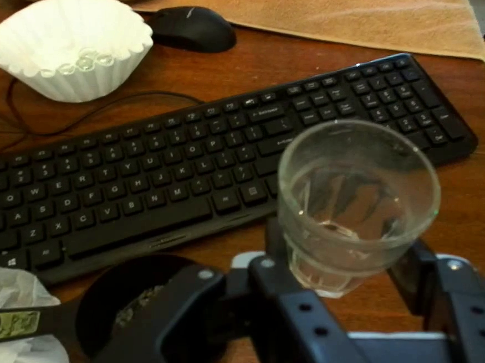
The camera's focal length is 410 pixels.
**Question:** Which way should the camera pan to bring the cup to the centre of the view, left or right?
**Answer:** right

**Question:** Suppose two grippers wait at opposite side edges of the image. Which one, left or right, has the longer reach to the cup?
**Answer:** left

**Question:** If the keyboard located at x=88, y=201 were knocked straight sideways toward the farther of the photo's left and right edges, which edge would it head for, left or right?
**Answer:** right

